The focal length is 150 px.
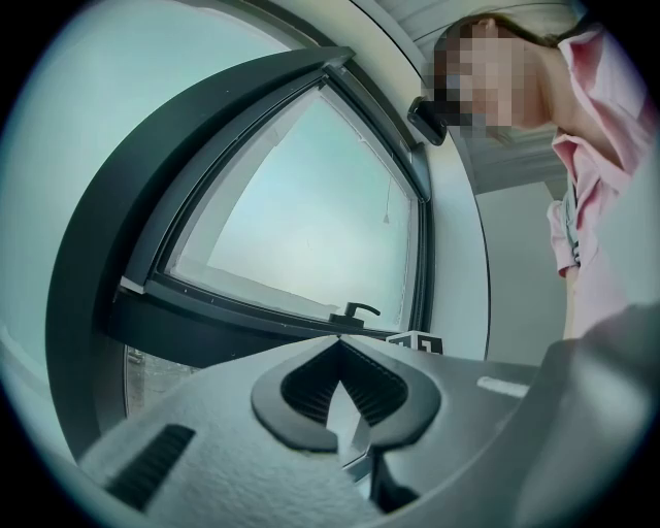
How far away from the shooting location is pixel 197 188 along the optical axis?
0.542 ft

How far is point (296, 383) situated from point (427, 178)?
119.9cm

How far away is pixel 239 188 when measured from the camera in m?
0.265

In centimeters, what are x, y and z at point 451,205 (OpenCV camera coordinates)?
(66.8, -31.6, 74.2)

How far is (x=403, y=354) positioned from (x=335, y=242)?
36.2cm

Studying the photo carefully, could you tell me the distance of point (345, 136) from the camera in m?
0.508

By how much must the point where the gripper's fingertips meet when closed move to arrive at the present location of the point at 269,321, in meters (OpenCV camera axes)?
(-0.105, 0.038, 0.107)

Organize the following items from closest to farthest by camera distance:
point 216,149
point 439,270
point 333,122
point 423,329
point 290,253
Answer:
point 216,149 < point 290,253 < point 333,122 < point 423,329 < point 439,270

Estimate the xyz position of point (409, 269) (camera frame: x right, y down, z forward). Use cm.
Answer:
(36.7, 4.2, 71.0)

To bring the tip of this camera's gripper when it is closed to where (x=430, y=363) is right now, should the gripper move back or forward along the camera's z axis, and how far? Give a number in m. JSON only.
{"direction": "back", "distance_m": 0.046}

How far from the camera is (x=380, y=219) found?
0.593 meters

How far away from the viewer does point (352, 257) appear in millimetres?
461

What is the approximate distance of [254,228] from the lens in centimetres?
28.3

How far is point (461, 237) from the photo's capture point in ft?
2.144

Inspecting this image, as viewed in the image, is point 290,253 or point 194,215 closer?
point 194,215

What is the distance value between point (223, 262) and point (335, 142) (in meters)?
0.509

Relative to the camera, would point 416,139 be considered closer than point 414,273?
No

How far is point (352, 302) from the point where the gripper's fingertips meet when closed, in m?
0.300

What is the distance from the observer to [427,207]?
79.5 centimetres

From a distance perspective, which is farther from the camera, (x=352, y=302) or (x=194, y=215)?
(x=352, y=302)

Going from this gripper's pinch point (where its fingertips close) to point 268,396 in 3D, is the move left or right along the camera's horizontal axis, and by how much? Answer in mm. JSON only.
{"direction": "left", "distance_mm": 33}

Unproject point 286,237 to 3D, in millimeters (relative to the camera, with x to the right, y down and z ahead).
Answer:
(-103, -50, 327)

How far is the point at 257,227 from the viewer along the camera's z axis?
28.8cm

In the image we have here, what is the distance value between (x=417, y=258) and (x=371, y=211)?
1.138 feet

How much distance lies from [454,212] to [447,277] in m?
0.375

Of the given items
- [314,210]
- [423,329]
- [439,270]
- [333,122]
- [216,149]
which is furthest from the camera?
[439,270]

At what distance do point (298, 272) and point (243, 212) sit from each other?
6.60 inches
